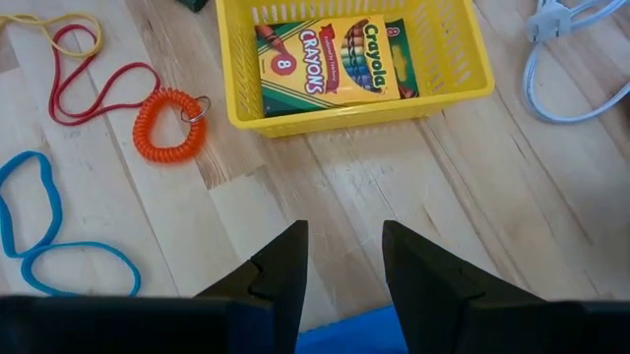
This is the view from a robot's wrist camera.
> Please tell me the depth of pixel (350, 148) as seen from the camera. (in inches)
9.2in
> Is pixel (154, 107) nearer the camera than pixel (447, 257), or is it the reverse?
pixel (447, 257)
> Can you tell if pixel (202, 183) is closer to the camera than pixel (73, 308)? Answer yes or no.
no
